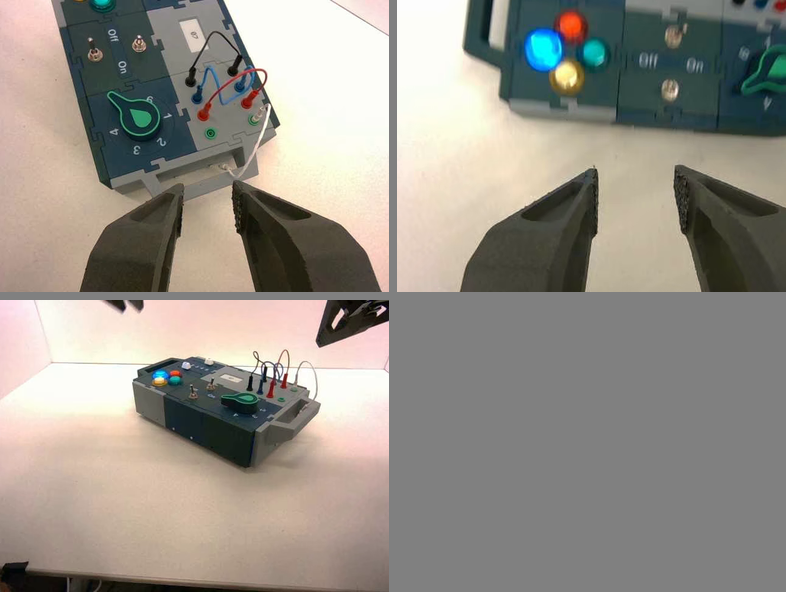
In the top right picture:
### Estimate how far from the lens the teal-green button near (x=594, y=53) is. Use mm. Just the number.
307

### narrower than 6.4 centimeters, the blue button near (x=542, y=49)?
Yep

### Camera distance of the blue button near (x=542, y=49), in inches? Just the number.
11.9

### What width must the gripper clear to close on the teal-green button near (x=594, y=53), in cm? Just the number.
2.4

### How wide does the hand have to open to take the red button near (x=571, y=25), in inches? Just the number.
1.1

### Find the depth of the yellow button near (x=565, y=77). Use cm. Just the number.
30.3

